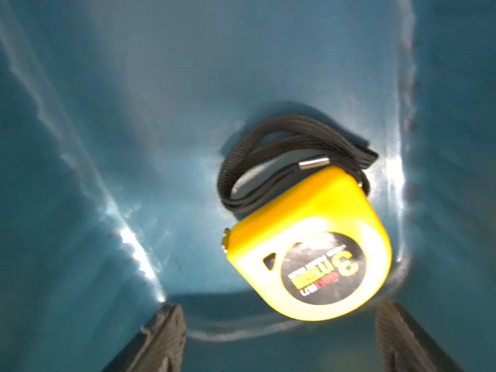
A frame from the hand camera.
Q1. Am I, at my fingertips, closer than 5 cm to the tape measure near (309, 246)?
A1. yes

